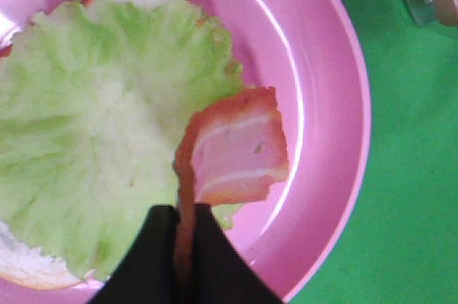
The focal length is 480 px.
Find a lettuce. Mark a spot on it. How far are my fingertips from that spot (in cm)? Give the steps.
Where the fingertips would meet: pixel (175, 239), depth ≈ 12.1 cm
Lettuce: pixel (94, 124), depth ≈ 18.6 cm
Forward = object depth − fingertip depth = 18.6 − 12.1 = 6.5 cm
Right of the fingertips ≈ -3.1 cm
Down from the fingertips ≈ -2.7 cm
Distance = √(forward² + right² + down²) = √(6.5² + (-3.1)² + (-2.7)²) = 7.7 cm
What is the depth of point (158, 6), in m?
0.183
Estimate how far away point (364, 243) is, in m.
0.256
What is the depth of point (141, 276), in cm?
8.4
